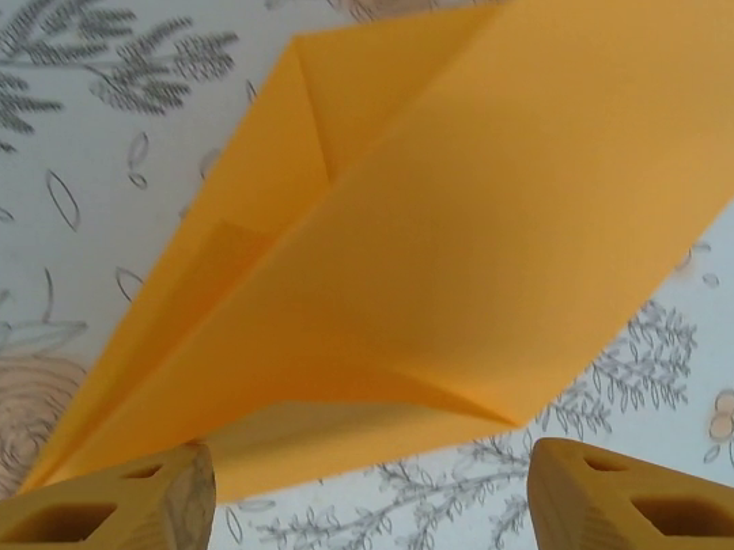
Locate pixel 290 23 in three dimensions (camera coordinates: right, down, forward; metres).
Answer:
(-0.018, -0.060, 0.125)

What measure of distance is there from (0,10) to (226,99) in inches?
1.93

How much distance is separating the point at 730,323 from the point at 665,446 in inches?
1.70

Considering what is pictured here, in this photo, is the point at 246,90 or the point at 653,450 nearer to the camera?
the point at 246,90

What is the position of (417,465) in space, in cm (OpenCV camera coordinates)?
(1.4, 5.2, 14.6)

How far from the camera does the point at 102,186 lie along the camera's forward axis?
119mm

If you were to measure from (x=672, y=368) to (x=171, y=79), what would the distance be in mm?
162

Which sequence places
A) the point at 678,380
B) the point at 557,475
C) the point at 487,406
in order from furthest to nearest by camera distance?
the point at 678,380 → the point at 487,406 → the point at 557,475

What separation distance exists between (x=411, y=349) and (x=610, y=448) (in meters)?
0.083

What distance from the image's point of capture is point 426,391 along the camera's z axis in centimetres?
12.7

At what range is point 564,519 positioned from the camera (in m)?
0.080

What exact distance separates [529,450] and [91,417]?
0.115m

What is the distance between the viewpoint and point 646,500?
71 mm

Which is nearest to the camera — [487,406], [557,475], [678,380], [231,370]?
[557,475]

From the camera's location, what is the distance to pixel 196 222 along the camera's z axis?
12.5 centimetres

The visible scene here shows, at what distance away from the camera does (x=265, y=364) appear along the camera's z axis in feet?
0.365

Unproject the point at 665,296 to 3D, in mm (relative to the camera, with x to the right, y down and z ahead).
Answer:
(89, 6, 160)

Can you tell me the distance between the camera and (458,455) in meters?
0.149

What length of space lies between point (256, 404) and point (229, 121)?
0.065 meters

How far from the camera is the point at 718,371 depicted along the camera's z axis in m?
0.168

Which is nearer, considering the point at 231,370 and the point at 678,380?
the point at 231,370

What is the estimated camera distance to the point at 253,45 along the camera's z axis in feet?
0.406

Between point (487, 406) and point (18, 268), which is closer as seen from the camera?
point (18, 268)
